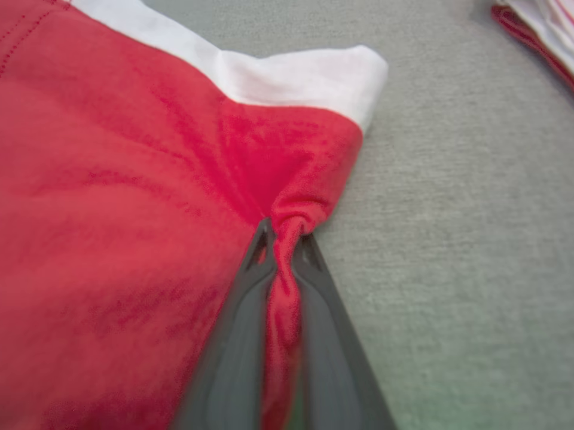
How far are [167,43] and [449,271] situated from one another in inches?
6.13

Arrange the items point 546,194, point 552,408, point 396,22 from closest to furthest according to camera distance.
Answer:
point 552,408 → point 546,194 → point 396,22

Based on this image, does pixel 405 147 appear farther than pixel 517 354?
Yes

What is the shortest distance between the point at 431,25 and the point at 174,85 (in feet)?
0.479

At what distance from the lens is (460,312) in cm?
8.2

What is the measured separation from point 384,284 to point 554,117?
4.21 inches

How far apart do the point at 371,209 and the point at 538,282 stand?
53 millimetres

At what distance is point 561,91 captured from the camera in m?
0.125

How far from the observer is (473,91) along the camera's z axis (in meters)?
0.129

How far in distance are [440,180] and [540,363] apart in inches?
2.41

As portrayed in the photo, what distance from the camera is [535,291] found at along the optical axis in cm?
8.3

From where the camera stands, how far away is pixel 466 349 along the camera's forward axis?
0.078m

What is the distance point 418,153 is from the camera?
0.112 metres

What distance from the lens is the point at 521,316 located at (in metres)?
0.080

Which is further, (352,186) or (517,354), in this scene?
(352,186)

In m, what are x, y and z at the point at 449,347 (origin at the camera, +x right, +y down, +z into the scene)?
(0.044, 0.036, 0.078)

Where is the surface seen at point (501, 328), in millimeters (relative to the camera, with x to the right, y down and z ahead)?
(59, 31, 79)

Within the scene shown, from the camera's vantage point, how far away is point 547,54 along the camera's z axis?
0.434ft

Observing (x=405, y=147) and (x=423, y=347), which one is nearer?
(x=423, y=347)

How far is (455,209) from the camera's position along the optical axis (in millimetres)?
98

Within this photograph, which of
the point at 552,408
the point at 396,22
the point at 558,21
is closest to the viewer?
the point at 552,408

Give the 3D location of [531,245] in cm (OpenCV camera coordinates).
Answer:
(7.6, 1.0, 9.0)

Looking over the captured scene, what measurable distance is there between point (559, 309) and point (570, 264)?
16 mm
